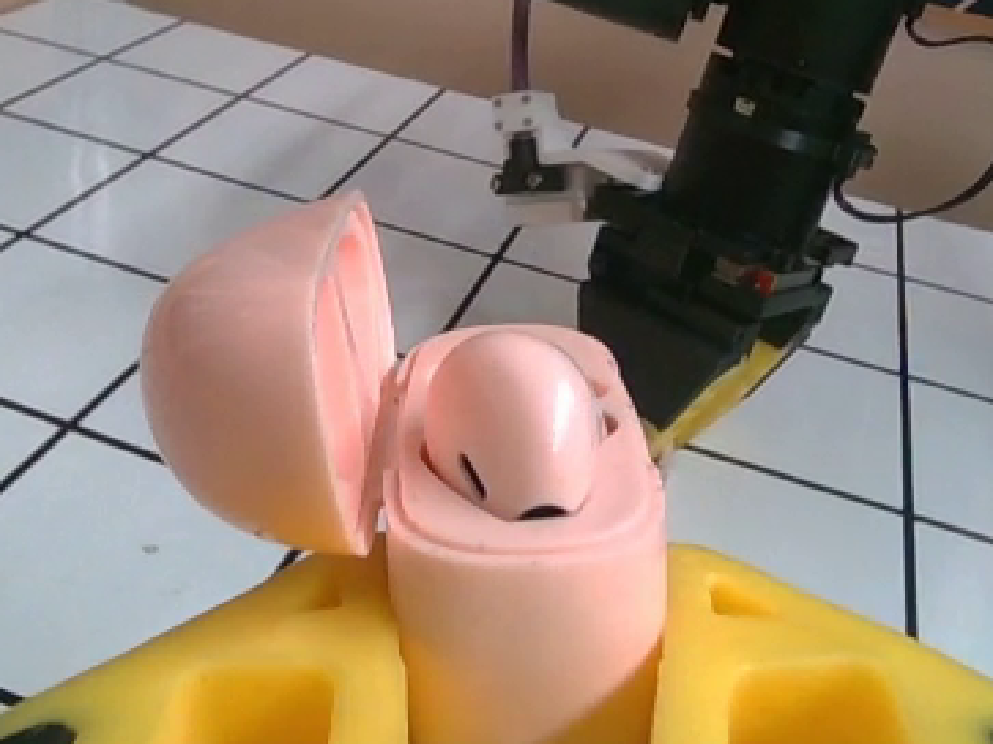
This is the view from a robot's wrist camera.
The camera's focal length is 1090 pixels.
> Report the depth value at the lid near (269,335). Measure in millimeters.
73 mm
> Hey, how wide's the earbud near (512,414) (millimeters)?
13 mm
> What depth does the camera see the earbud near (512,414) at (millimeters)?
76 mm
